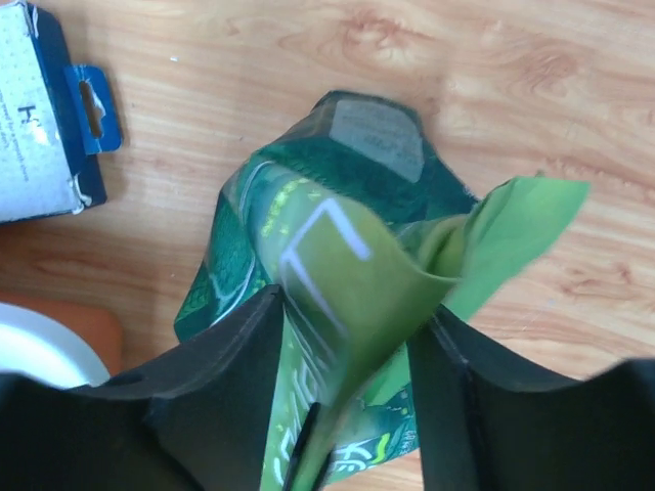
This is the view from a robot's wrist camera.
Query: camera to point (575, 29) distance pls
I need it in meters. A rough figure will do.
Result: It's 0.27 meters away.
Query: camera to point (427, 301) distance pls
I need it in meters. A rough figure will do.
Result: It's 0.11 meters away.
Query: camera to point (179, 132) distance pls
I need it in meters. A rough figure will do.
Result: It's 0.29 meters away.
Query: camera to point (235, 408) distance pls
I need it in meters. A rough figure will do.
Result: It's 0.09 meters away.
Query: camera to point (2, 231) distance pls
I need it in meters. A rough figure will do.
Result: It's 0.30 meters away.
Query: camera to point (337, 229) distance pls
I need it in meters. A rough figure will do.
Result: It's 0.12 meters away.
